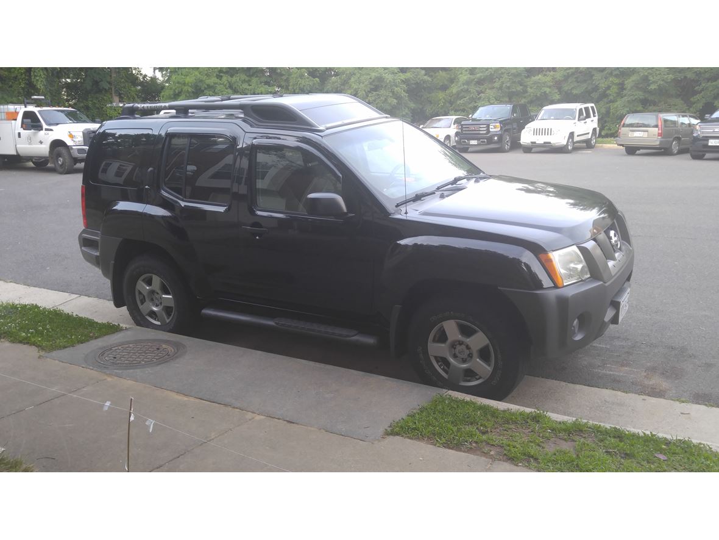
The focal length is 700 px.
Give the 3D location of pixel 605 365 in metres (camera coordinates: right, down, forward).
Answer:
(1.93, 0.75, 5.47)

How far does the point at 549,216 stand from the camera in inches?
185

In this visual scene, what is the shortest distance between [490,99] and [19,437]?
14.7 ft

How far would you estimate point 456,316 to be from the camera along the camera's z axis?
4660 millimetres

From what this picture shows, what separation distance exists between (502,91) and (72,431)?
4.38m

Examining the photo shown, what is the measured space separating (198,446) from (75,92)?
5.77 metres

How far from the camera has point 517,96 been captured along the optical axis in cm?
701

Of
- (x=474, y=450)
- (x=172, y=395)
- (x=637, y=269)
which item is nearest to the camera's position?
(x=474, y=450)

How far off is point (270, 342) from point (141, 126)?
7.38ft

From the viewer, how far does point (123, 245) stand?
6.34 meters

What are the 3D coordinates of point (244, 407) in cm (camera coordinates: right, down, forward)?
(-78, 92, 468)

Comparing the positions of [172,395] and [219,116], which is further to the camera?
[219,116]

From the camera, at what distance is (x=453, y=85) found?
5254 mm

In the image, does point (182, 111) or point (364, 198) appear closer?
point (364, 198)

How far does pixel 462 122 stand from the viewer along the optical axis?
25.6 ft

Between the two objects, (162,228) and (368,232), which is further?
(162,228)

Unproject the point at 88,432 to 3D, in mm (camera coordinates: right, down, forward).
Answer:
(-1701, 1020, 4363)

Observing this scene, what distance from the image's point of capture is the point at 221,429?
432 centimetres

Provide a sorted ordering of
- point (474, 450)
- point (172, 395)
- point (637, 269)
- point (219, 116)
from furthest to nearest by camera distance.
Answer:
point (637, 269), point (219, 116), point (172, 395), point (474, 450)

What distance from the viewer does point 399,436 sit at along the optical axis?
4.15 m

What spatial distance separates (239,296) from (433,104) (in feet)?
7.31

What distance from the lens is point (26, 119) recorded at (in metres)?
20.7

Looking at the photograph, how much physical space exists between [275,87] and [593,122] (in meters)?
10.5
